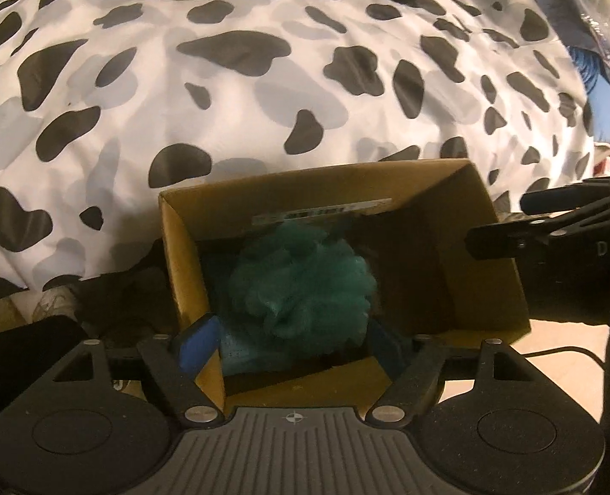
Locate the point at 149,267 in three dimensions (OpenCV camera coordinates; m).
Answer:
(-0.145, 0.019, 0.271)

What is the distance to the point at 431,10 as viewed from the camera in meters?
0.376

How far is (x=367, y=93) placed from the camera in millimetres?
269

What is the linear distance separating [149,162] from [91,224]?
0.246 ft

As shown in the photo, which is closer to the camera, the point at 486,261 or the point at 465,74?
the point at 486,261

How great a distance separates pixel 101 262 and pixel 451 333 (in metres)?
0.347

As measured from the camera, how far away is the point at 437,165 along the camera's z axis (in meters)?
0.246

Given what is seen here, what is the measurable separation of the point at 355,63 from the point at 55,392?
33.3cm

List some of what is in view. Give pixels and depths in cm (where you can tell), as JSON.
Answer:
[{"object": "teal mesh bath pouf", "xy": [300, 287]}, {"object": "open cardboard box", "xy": [176, 261], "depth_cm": 17.9}]

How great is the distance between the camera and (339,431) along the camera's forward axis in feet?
0.188

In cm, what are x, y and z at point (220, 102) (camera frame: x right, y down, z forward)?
(-6.7, -11.6, 22.6)

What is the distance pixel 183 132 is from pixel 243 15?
0.175 meters

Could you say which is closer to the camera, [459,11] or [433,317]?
[433,317]

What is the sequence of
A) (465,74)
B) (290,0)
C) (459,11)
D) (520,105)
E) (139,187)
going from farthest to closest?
(459,11), (520,105), (465,74), (290,0), (139,187)

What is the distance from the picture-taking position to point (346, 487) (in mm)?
43

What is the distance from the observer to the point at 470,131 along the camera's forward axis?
311mm

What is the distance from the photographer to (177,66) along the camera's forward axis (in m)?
0.223

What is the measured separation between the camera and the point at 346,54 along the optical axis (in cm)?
27.8
